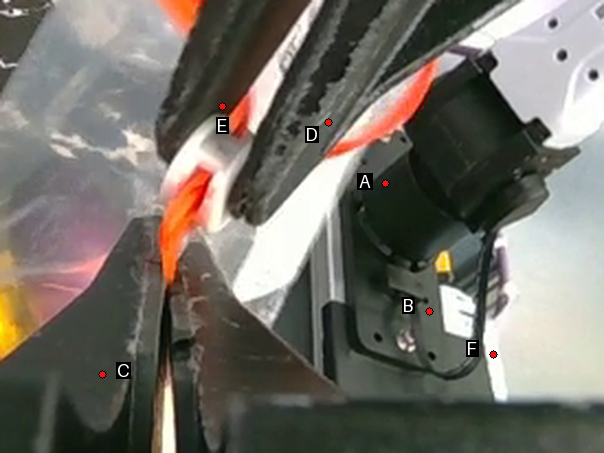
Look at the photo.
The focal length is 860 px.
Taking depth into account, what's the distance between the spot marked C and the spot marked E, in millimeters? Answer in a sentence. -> Between the spot marked C and the spot marked E, the distance is 51 mm.
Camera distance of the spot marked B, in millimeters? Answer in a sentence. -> The range from the camera to the spot marked B is 569 mm.
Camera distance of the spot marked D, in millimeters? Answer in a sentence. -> The spot marked D sits 117 mm from the camera.
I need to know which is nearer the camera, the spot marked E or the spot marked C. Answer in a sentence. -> Of the spot marked E and the spot marked C, nearest the camera position is the spot marked C.
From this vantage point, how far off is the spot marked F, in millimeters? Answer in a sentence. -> As far as I can tell, the spot marked F is 597 mm from the camera.
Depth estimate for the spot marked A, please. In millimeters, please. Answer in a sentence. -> The distance from the camera to the spot marked A is 559 mm.
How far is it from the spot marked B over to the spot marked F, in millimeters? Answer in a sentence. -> The segment joining the spot marked B and the spot marked F has a length of 61 mm.
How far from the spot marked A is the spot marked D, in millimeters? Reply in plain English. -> Straight-line distance, the spot marked D to the spot marked A: 445 mm.
